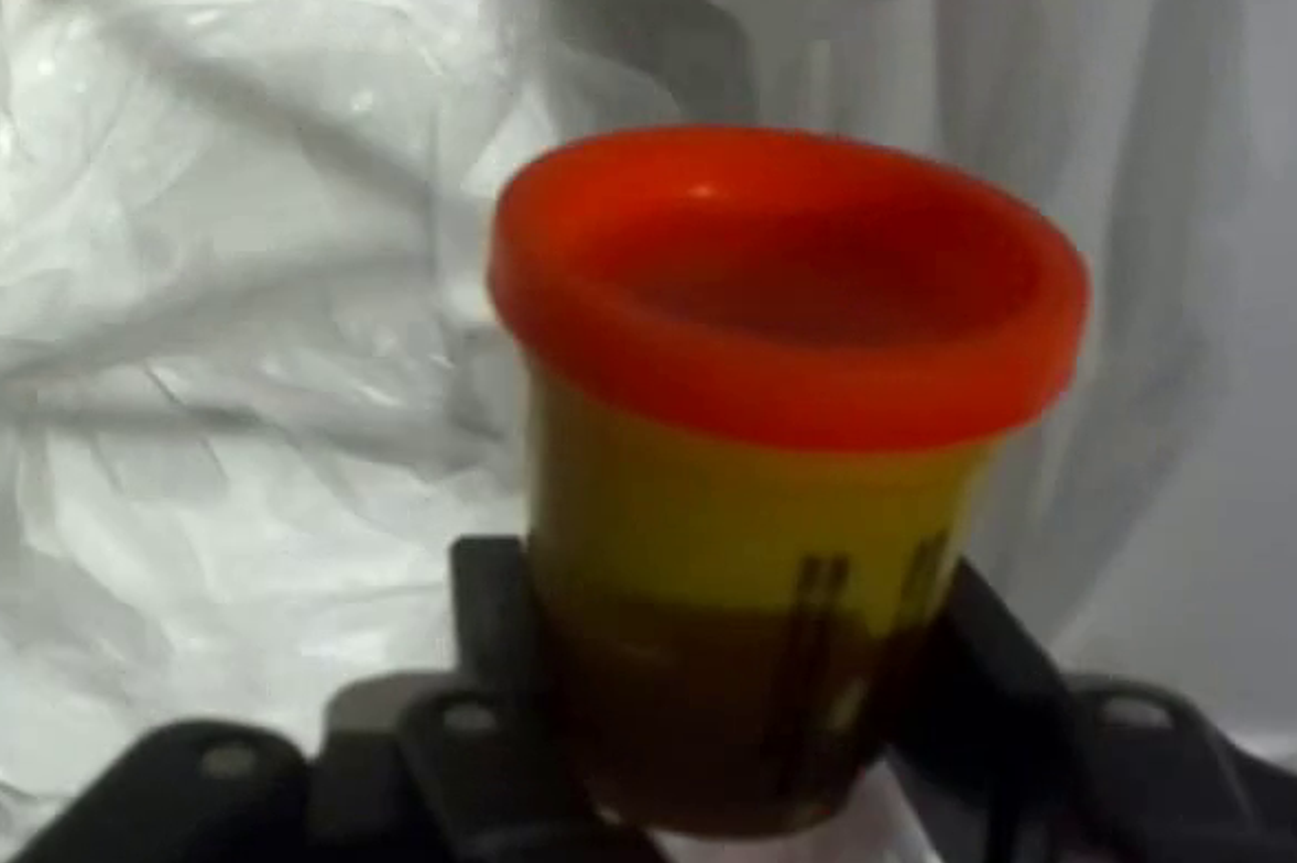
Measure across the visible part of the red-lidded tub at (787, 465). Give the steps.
Actual size ≈ 6.4 cm
Edge pixels: (789, 133), (789, 831)
Size in the image = 831 − 133 = 698 px
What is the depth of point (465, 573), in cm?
15.6
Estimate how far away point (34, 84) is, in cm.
23.4
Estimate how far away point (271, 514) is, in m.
0.275
